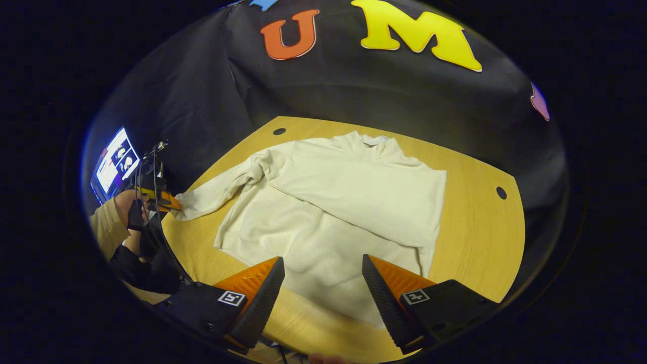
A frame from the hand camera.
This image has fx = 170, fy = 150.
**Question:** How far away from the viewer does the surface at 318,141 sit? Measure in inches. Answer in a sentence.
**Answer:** The surface at 318,141 is at a depth of 20.3 inches.

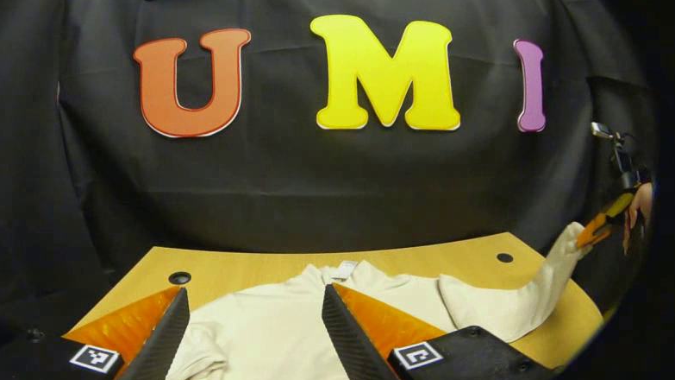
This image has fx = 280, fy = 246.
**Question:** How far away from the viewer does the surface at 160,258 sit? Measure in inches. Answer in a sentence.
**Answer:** The surface at 160,258 is at a depth of 23.3 inches.

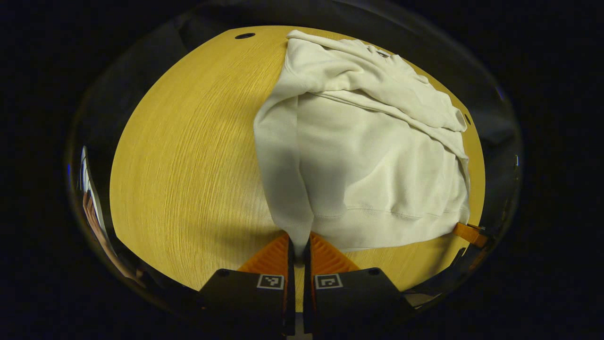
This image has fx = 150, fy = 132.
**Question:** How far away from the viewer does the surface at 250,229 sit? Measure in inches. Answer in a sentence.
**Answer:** The surface at 250,229 is at a depth of 5.5 inches.

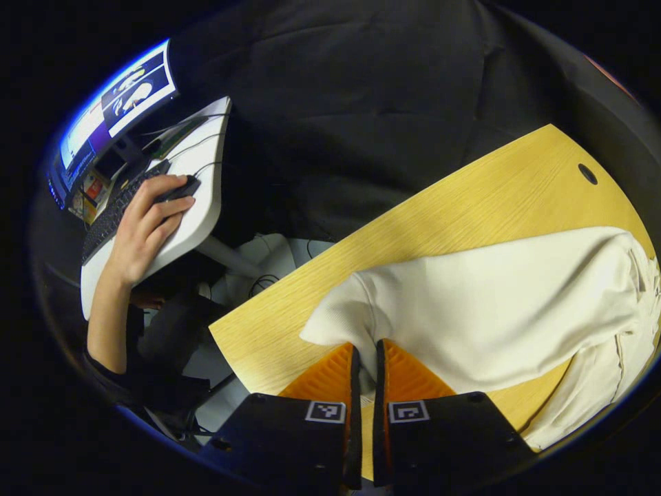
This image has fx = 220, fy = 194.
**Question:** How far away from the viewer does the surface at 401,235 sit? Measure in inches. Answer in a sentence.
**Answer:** The surface at 401,235 is at a depth of 7.4 inches.

